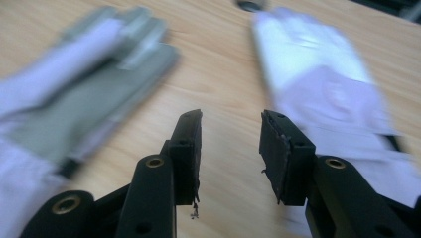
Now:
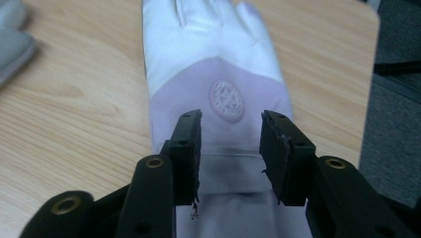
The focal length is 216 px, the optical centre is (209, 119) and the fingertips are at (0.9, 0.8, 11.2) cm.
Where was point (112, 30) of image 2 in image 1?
[226, 45]
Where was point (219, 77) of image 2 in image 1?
[328, 81]
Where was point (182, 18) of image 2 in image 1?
[291, 36]
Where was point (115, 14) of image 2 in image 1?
[226, 33]
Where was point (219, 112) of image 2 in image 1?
[336, 106]
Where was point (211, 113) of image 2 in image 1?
[329, 107]
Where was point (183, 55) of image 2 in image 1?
[299, 63]
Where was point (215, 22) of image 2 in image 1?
[316, 39]
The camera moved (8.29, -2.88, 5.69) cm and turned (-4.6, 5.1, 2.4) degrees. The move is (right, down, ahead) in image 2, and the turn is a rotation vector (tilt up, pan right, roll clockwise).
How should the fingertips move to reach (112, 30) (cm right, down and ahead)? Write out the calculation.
Same point in image 1: (226, 45)
Lens distortion: small
Corrected for the turn = (226, 45) rotated by (4.6, -5.1, -2.4) degrees = (203, 25)
Disparity in x = 203 - 112 = 91 px
Pixels from centre = 203 - 209 = -6 px
Depth = (focal length * move right - pixels from centre * move ahead) / disparity = (216 * 8.29 - (-6) * 5.69) / 91 = (1790.64 - (-34.14)) / 91 = 1824.78 / 91 = 20.1 cm
Right of the camera ≈ -9.0 cm
Down from the camera ≈ -8.4 cm
From the fingertips = (right, down, depth) - fingertips = (-9.0, -8.4, 20.1) - (0.9, 0.8, 11.2) = (-9.9, -9.2, 8.9) cm
Between the fingers? no
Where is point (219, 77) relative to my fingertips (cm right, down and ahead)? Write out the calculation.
Same point in image 1: (328, 81)
Lens distortion: small
Corrected for the turn = (328, 81) rotated by (4.6, -5.1, -2.4) degrees = (304, 60)
Disparity in x = 304 - 219 = 85 px
Pixels from centre = 304 - 209 = 95 px
Depth = (focal length * move right - pixels from centre * move ahead) / disparity = (216 * 8.29 - 95 * 5.69) / 85 = (1790.64 - 540.55) / 85 = 1250.09 / 85 = 14.7 cm
Right of the camera = (x - centre x) * depth / focal length = (219 - 209) * 14.7 / 216 = 0.7 cm
Down from the camera = (y - centre y) * depth / focal length = (77 - 119) * 14.7 / 216 = -2.9 cm
From the fingertips = (right, down, depth) - fingertips = (0.7, -2.9, 14.7) - (0.9, 0.8, 11.2) = (-0.2, -3.7, 3.5) cm
Between the fingers? no
